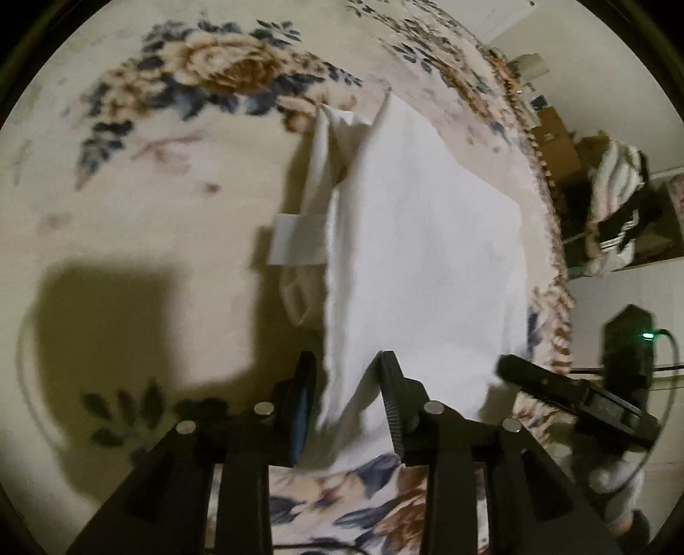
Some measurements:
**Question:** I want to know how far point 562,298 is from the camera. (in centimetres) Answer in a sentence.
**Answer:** Relative to the camera, point 562,298 sits at a depth of 34.1cm.

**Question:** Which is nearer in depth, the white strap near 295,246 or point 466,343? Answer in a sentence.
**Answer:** The white strap near 295,246 and point 466,343 differ in depth, and the closer of them is the white strap near 295,246.

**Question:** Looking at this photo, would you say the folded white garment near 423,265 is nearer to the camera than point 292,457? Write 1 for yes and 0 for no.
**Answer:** 0

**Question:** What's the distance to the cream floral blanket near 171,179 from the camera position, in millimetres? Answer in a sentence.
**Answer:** In camera coordinates, the cream floral blanket near 171,179 has a depth of 103mm.

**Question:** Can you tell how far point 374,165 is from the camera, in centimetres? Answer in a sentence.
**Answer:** From where the picture was taken, point 374,165 is about 10.5cm away.

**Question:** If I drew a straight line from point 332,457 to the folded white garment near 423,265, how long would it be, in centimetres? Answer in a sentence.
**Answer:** As the crow flies, point 332,457 to the folded white garment near 423,265 is 10.6cm.

